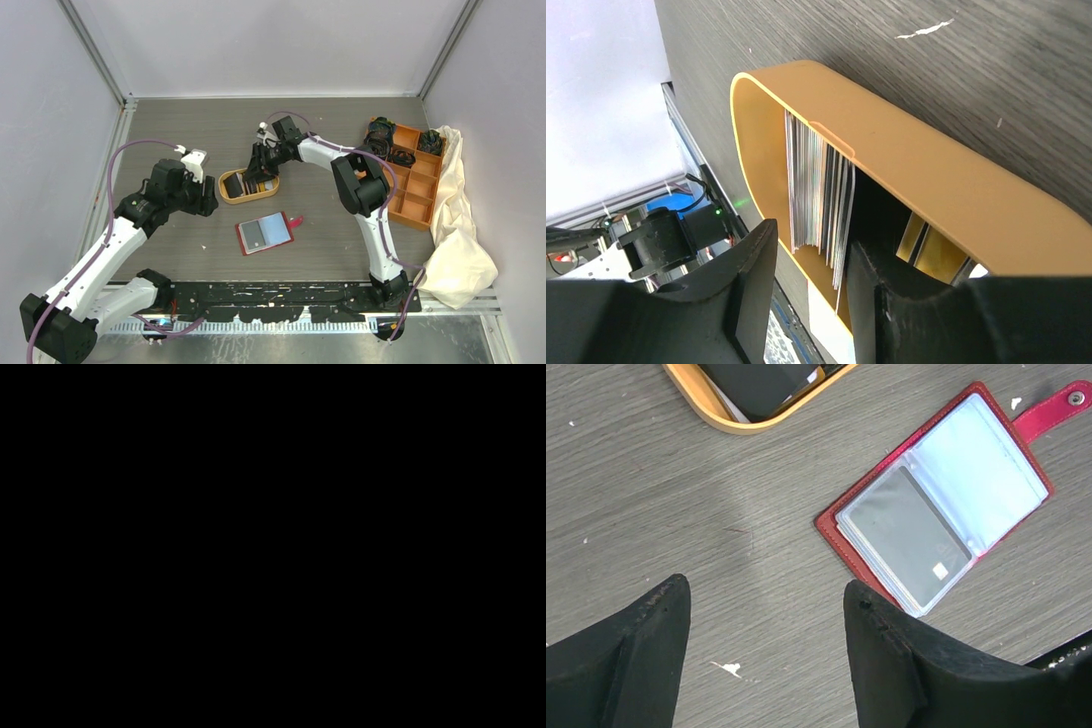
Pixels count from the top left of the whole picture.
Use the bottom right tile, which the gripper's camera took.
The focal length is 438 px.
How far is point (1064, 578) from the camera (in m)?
0.338
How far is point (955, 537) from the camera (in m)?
0.306
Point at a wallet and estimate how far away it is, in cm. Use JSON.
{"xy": [940, 503], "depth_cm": 30.4}
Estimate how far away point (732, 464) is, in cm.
28.7
